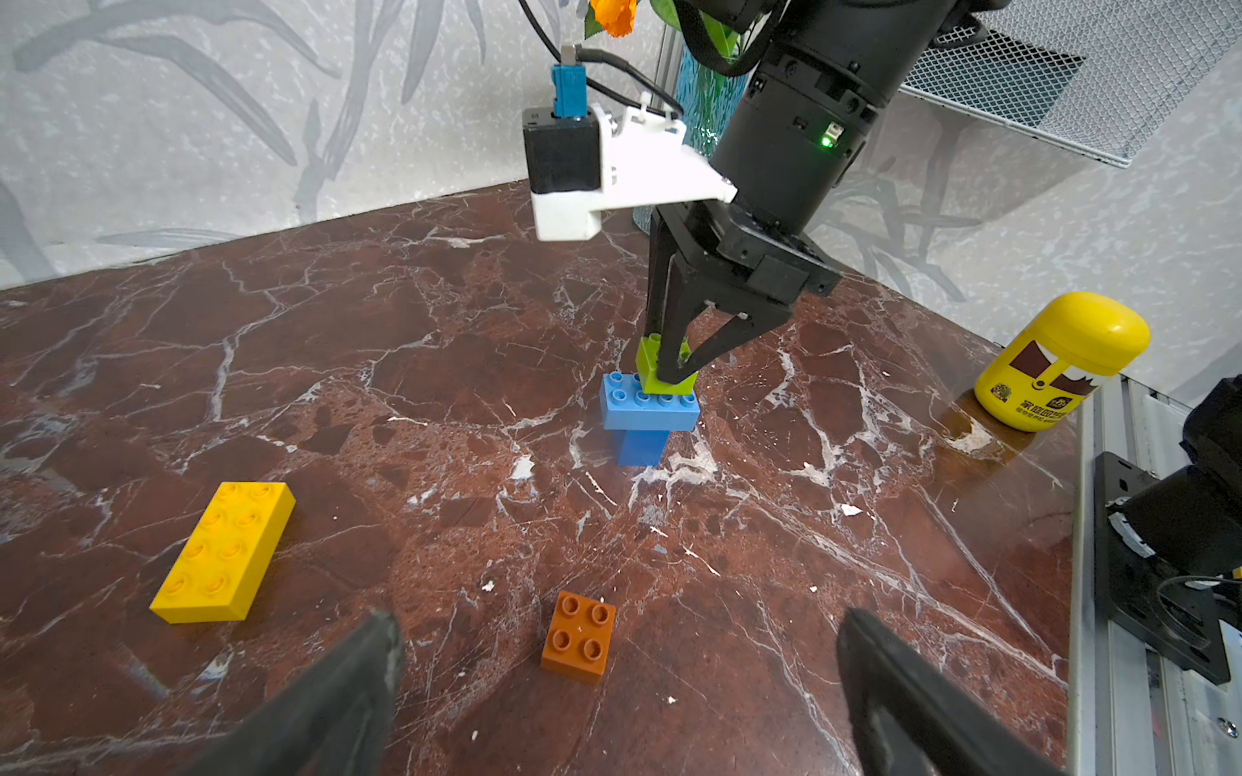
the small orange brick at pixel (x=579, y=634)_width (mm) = 31
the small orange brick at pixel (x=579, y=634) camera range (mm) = 224
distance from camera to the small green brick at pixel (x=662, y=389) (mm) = 277
